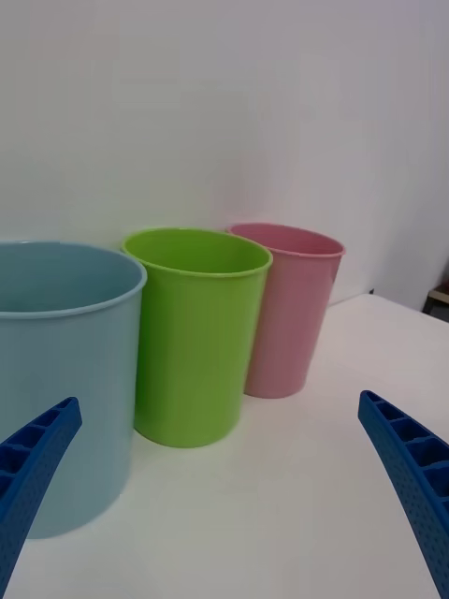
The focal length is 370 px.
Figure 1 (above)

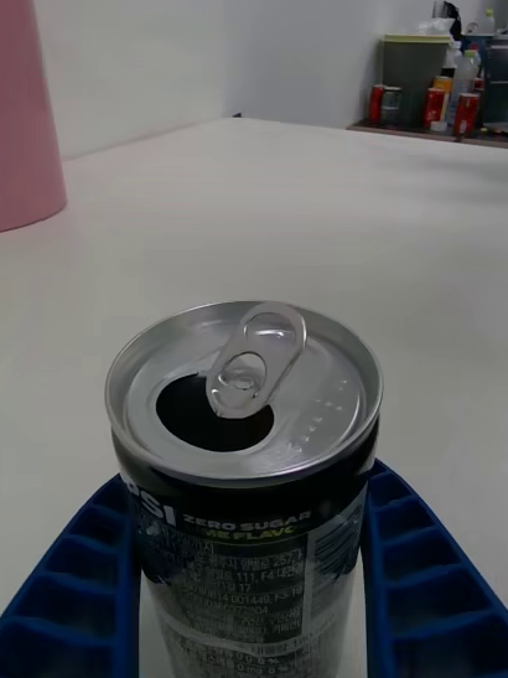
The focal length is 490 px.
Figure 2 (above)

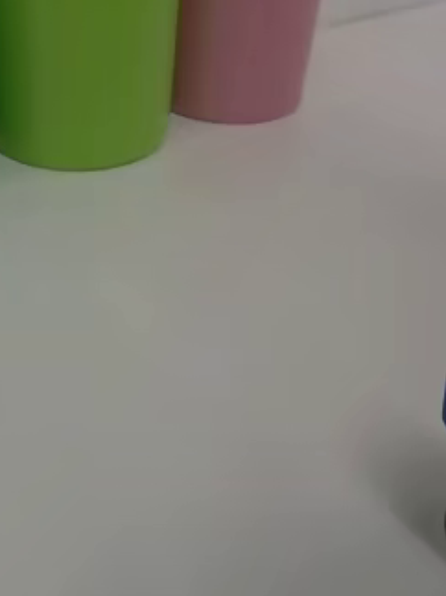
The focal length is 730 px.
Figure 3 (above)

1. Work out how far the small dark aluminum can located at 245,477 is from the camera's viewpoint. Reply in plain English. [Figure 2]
The depth of the small dark aluminum can located at 245,477 is 8.7 cm.
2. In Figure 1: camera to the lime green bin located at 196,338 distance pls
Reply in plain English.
Measured from the camera, the lime green bin located at 196,338 is 36.6 cm away.
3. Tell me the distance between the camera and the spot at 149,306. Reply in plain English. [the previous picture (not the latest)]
The camera sees the spot at 149,306 at a depth of 31.7 cm.
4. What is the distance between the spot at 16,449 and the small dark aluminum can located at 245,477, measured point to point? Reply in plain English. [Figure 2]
Taking depth into account, the spot at 16,449 and the small dark aluminum can located at 245,477 are 16.5 cm apart.
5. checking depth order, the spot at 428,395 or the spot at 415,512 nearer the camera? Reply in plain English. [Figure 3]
Between the spot at 415,512 and the spot at 428,395, the nearer to the camera turns out to be the spot at 415,512.
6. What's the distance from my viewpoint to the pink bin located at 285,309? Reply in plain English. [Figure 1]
The z-distance from the camera to the pink bin located at 285,309 is 47.5 cm.
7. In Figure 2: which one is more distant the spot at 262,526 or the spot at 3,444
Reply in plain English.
Given the spot at 262,526 and the spot at 3,444, the farther one from the lens is the spot at 3,444.
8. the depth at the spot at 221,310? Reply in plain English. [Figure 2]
The distance between the lens and the spot at 221,310 is 12.9 cm.
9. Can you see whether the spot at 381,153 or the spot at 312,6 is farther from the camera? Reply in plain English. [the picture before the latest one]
Of the pair the spot at 381,153 and the spot at 312,6, the one farther out is the spot at 312,6.
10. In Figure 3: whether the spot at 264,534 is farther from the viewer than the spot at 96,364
no
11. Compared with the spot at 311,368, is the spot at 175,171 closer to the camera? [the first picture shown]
yes
